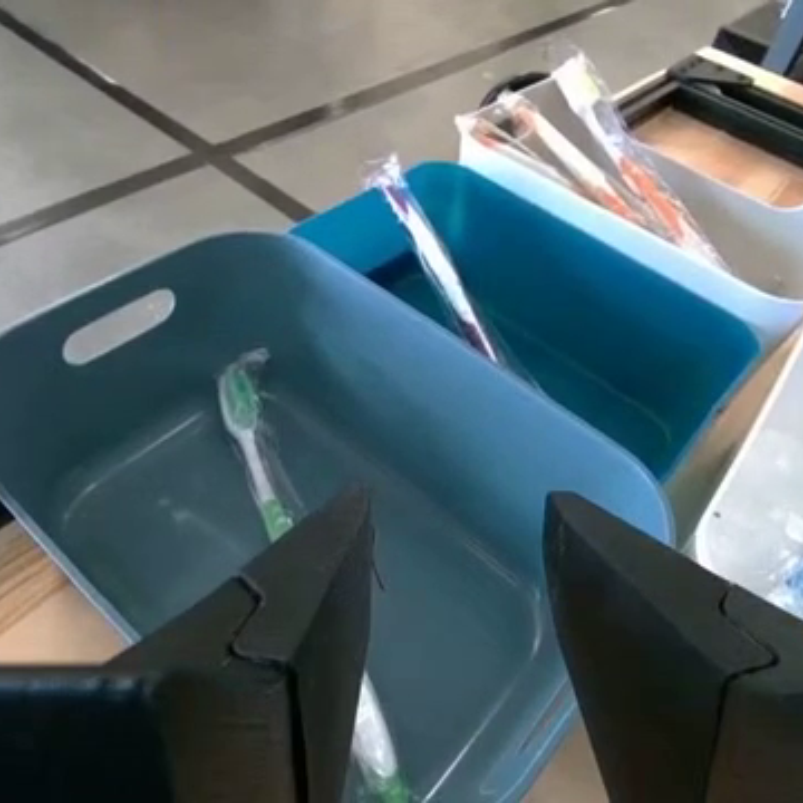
**Tell me whether the jaws would still fall short of the green toothbrush near (239,398) once pushed 40 centimetres along their axis. Answer yes or no.**
no

**How much do the fingers need to go left or right to get in line with the blue bin near (641,355)? Tell me briefly.**
Approximately 11.0 centimetres to the right.

**How much distance separates the camera from the blue bin near (641,355)? Tell me briefly.**
About 35.3 centimetres from the camera.

**Does aligning the hand with the green toothbrush near (239,398) involve moving right? Answer yes or no.**
no

